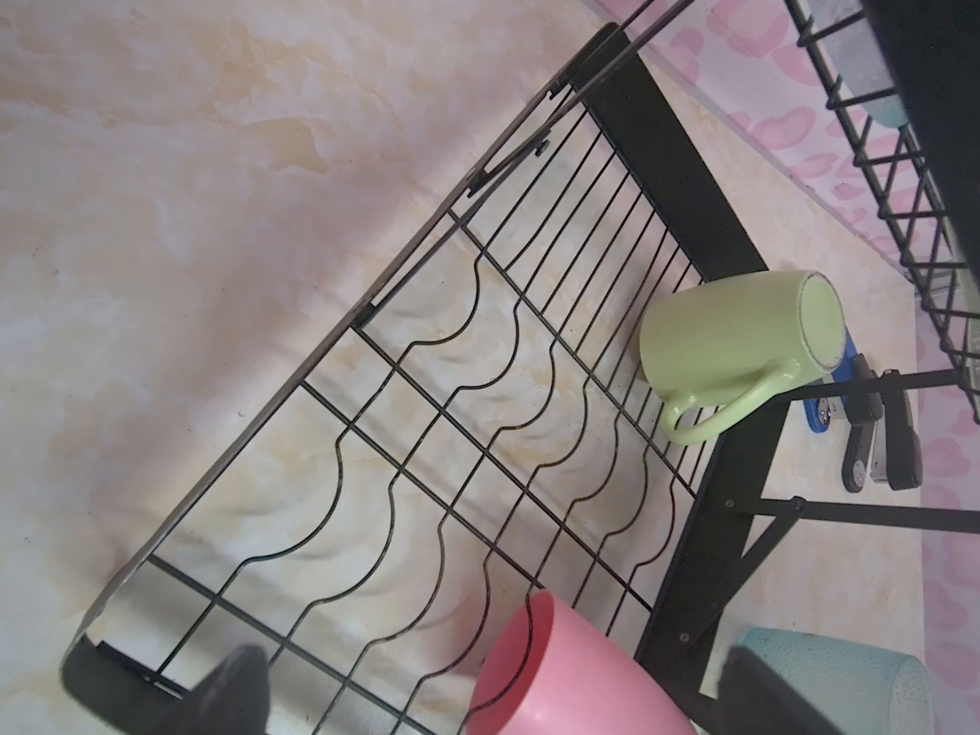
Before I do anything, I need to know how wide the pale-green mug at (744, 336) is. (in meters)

0.081 m

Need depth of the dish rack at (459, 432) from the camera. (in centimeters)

29.5 cm

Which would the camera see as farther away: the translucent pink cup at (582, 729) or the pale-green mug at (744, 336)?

the pale-green mug

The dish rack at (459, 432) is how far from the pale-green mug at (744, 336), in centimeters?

18.3 cm

